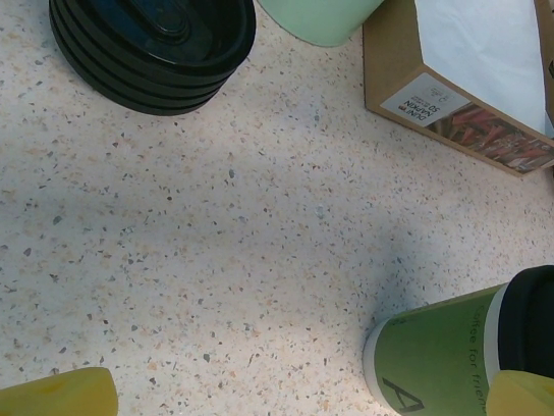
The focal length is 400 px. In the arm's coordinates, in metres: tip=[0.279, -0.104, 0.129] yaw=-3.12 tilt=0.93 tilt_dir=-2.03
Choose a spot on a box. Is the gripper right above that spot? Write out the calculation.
Box: pixel (407, 92)
Where the gripper would land: (170, 381)
Gap right in the picture ≈ 0.140 m
Gap up in the picture ≈ 0.200 m
Picture right, in the arm's axes = (cos(yaw), sin(yaw)) = (cos(-3.12), sin(-3.12)) = (-1.000, -0.022)
Picture up, in the arm's axes = (-sin(yaw), cos(yaw)) = (0.022, -1.000)
Move = gap right · picture right + gap up · picture up = 0.140 · (-1.000, -0.022) + 0.200 · (0.022, -1.000) = (-0.136, -0.203) m
Goal = tip + move = (0.279, -0.104) + (-0.136, -0.203) = (0.143, -0.307) m
Length of the move = √((-0.136)² + (-0.203)²) = 0.244 m
Lined up (within 0.02 m)? 0.244 ≥ 0.02, so no
